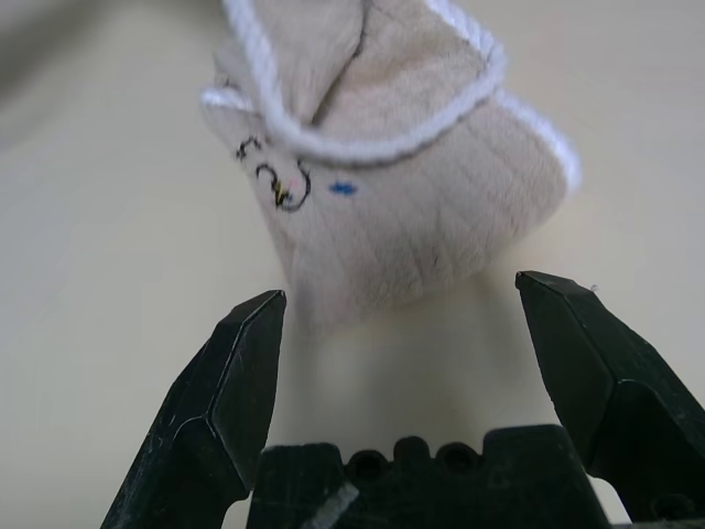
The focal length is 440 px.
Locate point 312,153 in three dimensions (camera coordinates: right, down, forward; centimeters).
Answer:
(-1.4, -4.4, 17.3)

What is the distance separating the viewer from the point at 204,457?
3.03 inches

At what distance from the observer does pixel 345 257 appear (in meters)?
0.164

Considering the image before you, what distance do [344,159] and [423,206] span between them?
3.7 centimetres

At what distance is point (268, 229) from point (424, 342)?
8.0 cm

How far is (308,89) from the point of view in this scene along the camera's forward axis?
0.606 feet

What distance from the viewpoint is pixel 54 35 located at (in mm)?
267

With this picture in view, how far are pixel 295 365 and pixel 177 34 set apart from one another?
0.223 metres

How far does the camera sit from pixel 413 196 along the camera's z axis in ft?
0.550

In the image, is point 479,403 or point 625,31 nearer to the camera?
point 479,403

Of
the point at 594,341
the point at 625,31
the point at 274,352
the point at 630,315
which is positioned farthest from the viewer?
the point at 625,31

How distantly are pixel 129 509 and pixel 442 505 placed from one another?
0.044m

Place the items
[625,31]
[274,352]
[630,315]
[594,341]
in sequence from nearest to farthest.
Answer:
[594,341]
[274,352]
[630,315]
[625,31]

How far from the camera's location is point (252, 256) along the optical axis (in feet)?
0.600

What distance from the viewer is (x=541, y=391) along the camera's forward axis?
15.2 cm

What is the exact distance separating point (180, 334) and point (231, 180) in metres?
0.077

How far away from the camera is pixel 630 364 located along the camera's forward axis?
3.05 inches

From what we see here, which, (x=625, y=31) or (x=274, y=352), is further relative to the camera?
(x=625, y=31)

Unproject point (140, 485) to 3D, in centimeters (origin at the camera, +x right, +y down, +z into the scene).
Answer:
(-3.1, 3.3, 6.5)

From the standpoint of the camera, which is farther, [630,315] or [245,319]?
[630,315]

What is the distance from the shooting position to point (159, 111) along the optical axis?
229 millimetres

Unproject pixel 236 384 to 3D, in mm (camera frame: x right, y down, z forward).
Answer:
(-23, 25, 89)

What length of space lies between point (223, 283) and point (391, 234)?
7.1 centimetres
